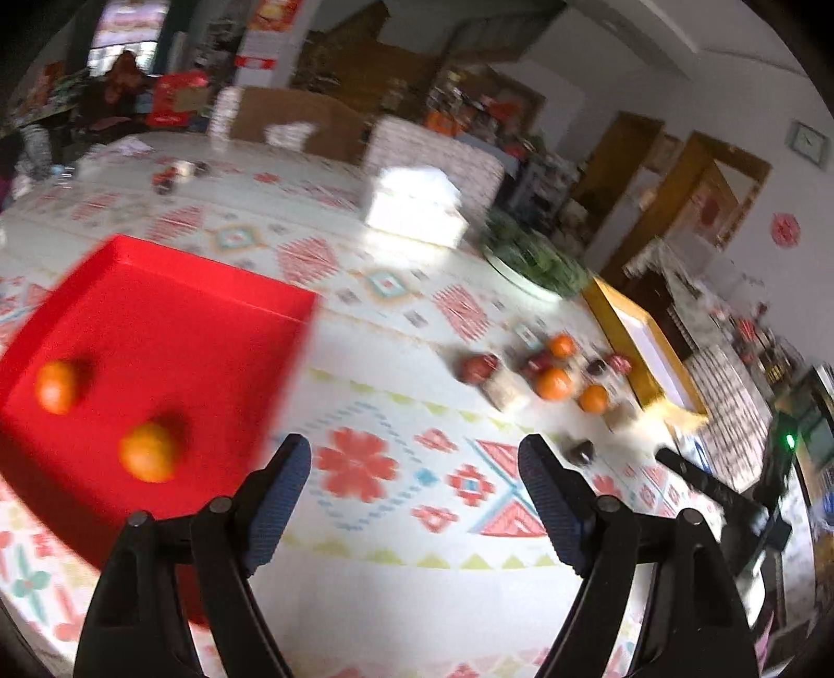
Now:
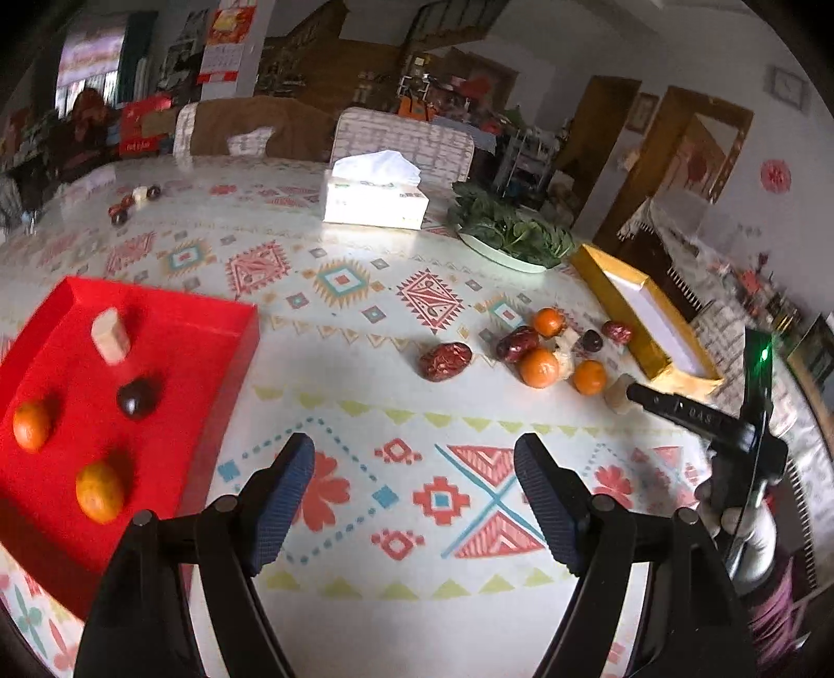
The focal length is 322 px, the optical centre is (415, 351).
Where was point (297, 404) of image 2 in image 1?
[349, 389]
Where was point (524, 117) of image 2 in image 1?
[546, 143]
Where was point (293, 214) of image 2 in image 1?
[338, 214]
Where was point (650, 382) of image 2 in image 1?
[643, 410]
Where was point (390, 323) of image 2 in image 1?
[430, 328]
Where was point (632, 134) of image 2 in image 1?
[650, 173]
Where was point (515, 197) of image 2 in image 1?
[527, 221]
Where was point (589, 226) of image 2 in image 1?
[597, 259]
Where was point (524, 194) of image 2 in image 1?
[536, 220]
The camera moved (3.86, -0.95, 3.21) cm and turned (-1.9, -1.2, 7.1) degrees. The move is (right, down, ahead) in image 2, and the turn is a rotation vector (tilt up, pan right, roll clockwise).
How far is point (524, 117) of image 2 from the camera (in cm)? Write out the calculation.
Same point in image 1: (546, 143)
Lens distortion: too large to triangulate
Depth ≈ 339.4 cm
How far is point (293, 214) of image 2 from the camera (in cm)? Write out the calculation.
Same point in image 1: (338, 214)
Lens distortion: too large to triangulate
Depth ≈ 37.7 cm
